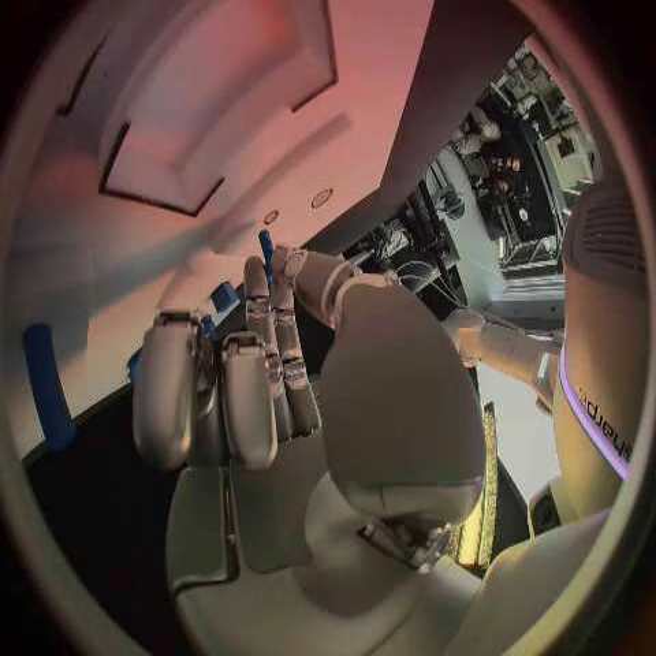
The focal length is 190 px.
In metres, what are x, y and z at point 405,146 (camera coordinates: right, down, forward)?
(0.088, -0.157, 0.153)

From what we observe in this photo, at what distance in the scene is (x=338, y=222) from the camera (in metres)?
0.265

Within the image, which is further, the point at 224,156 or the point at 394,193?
the point at 394,193

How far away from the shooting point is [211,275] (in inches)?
5.41

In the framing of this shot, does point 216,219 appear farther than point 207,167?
Yes

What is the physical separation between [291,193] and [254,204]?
29mm

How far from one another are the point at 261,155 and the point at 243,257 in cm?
9.6

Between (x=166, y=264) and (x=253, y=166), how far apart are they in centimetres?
7.1

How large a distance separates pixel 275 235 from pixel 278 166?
0.255 feet

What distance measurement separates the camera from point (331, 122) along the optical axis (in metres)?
0.078

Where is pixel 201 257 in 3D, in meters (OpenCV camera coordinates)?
(-0.086, -0.038, 0.109)

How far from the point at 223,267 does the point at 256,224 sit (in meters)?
0.046

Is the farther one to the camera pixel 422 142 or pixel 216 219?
pixel 422 142

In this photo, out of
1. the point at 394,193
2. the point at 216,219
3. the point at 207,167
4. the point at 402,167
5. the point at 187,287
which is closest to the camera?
the point at 207,167

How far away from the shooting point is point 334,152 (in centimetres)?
10.5

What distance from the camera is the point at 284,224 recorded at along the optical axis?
15.4cm

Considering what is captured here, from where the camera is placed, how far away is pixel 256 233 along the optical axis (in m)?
0.132

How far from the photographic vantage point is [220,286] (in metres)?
0.159

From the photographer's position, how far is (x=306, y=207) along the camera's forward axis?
14.9cm

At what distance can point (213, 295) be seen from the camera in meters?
0.161

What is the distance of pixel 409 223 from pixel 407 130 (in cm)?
49.1

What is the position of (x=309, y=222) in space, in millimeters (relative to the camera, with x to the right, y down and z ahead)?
(-16, -91, 189)

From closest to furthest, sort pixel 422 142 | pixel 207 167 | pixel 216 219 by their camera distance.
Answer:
pixel 207 167 < pixel 216 219 < pixel 422 142
